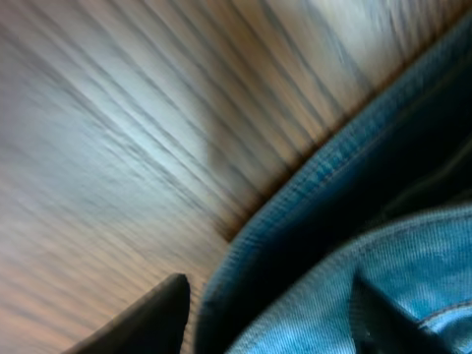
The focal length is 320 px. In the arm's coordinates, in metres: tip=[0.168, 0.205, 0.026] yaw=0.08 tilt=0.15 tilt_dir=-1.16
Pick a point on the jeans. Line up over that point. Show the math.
Jeans: at (450, 283)
Spot straight below the gripper: (265, 223)
Offset right in the image ~ 0.063 m
Offset up in the image ~ -0.009 m
Image right, in the arm's axes = (cos(yaw), sin(yaw)) = (cos(0.08), sin(0.08)) = (0.997, 0.080)
Image up, in the arm's axes = (-sin(yaw), cos(yaw)) = (-0.080, 0.997)
Move = offset right * image right + offset up * image up = 0.063 * (0.997, 0.080) + (-0.009) * (-0.080, 0.997) = (0.064, -0.004) m
Target = tip + move = (0.168, 0.205) + (0.064, -0.004) = (0.232, 0.201) m
Distance to move = sqrt(0.064**2 + (-0.004)**2) = 0.064 m
Already lined up (within 0.02 m)? 0.064 >= 0.02, so no
